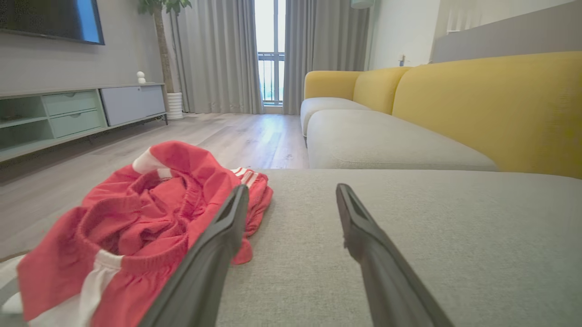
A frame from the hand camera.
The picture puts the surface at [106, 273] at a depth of 17.4 centimetres.
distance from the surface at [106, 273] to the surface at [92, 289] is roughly 1.4 centimetres
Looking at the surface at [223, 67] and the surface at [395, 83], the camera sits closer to the surface at [395, 83].
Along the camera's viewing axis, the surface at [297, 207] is 33.0 centimetres out.
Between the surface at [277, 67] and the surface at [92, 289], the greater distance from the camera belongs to the surface at [277, 67].
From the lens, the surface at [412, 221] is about 29.5 centimetres away.
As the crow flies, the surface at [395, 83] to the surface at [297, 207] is 167.1 centimetres.
